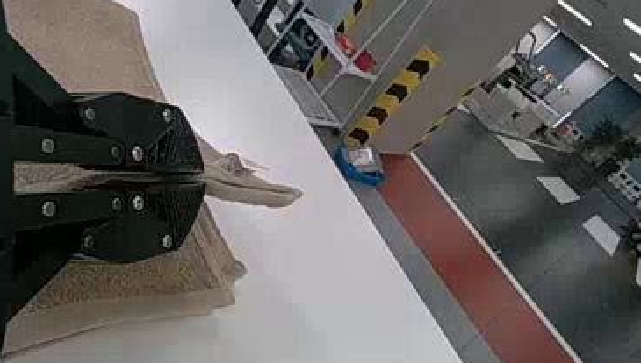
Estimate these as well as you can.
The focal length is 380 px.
**Question:** Need depth of the striped post at (394,97) from the camera. Answer in m.
**Answer:** About 2.35 meters

**Question:** At what distance from the camera does pixel (515,160) appear, in m?
**Answer:** About 6.02 meters

**Question:** Would pixel (569,216) be farther from the viewpoint than pixel (627,234)? (yes/no)
**Answer:** No

**Question:** Measure the striped post at (394,97) to pixel (422,221), straight line. Answer in m.
**Answer:** About 0.83 meters

**Question:** For pixel (422,221) and pixel (53,330), which is farther from the camera?
**Answer:** Pixel (422,221)

**Question:** Range to pixel (468,183), in m?
**Answer:** About 3.69 meters

**Question:** Distance of pixel (183,262) from the lens, in m?
**Answer:** About 0.28 meters

